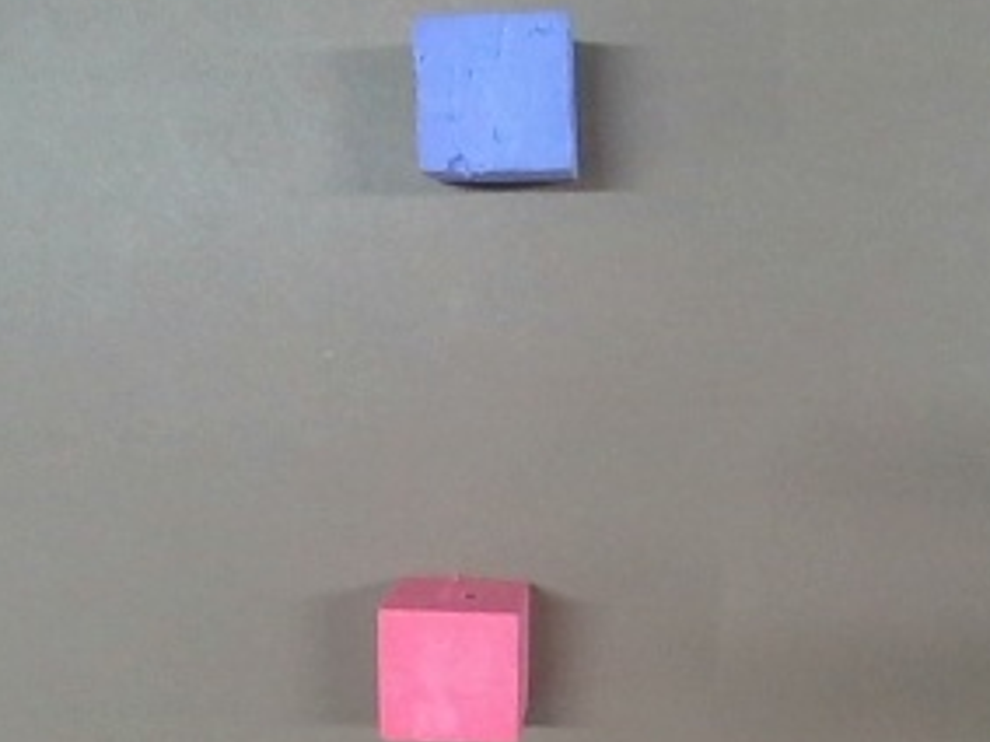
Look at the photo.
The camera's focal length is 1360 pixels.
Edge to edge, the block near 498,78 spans 0.063 m.
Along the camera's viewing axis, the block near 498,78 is 0.525 m out.
